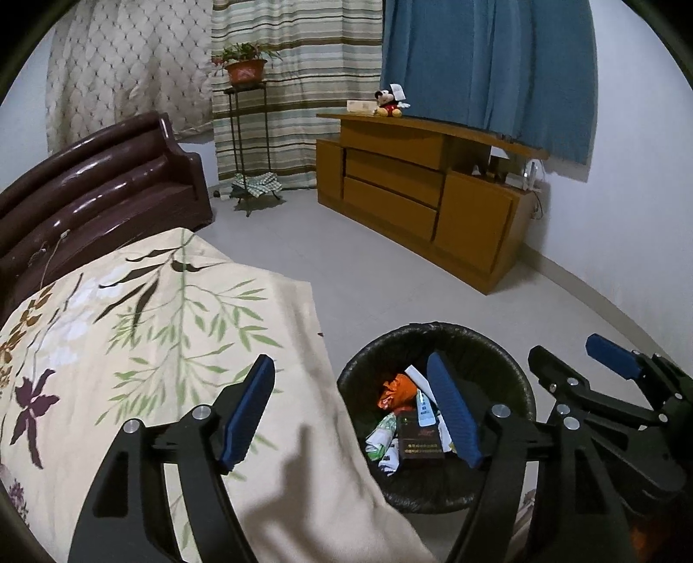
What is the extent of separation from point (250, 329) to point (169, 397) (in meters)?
0.088

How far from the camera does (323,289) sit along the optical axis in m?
1.174

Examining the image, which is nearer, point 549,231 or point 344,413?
point 344,413

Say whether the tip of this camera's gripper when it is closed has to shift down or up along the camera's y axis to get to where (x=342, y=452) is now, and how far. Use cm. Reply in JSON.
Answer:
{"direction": "down", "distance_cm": 6.4}

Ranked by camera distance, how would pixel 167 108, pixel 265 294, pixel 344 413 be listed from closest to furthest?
pixel 344 413
pixel 265 294
pixel 167 108

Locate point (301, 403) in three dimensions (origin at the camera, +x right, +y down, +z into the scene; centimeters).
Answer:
(-3.1, 7.2, 15.8)

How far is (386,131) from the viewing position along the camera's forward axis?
43.78 inches

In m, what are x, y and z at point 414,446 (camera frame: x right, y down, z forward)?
(0.081, 0.198, 0.290)

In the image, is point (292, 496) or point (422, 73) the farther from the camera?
point (422, 73)

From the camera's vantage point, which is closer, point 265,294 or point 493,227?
point 265,294

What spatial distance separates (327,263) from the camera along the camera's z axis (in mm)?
1324

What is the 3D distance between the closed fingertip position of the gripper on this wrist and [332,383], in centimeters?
9.6

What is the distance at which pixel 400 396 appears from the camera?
353mm

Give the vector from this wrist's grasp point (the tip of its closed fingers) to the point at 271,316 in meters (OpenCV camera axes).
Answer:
(-0.066, -0.013, 0.087)

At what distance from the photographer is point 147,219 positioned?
1.233 metres

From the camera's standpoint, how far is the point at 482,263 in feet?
3.544

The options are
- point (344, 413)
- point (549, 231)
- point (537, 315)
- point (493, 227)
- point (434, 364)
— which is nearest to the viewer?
point (434, 364)

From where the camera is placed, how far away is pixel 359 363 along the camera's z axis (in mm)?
326

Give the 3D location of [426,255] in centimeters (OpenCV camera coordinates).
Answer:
(39.4, -18.7, 133.9)

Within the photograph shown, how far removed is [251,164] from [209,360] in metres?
2.068

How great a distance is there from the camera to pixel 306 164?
78.52 inches

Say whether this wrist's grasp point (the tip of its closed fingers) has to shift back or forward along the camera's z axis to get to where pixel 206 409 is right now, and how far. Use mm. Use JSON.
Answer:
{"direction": "back", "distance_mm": 60}

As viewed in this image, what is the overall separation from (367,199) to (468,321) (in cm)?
89.2

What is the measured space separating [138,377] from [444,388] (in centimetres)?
22.3

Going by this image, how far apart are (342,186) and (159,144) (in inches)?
60.83

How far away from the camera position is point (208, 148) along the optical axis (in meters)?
1.831

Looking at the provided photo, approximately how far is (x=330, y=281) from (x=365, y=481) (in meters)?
1.101
